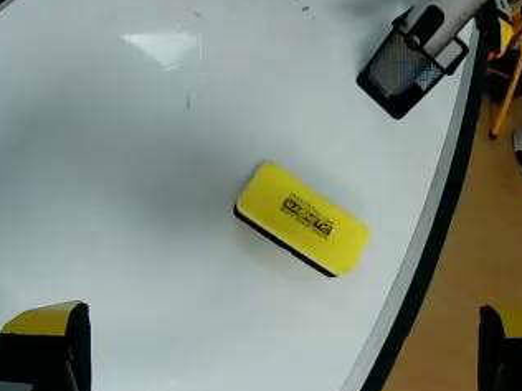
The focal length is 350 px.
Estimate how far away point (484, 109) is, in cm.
173.4
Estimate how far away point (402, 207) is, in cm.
34.1
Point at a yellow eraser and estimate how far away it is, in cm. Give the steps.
Pixel: (278, 202)
Endpoints: (249, 185), (357, 257)
Span in the image = sqrt((357 - 249)**2 + (257 - 185)**2) = 130 px
Physical span ~ 10.8 cm
Depth = focal length * physical span / span in the image = 350 * 10.8 / 130 = 29.1 cm
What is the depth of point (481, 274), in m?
1.256
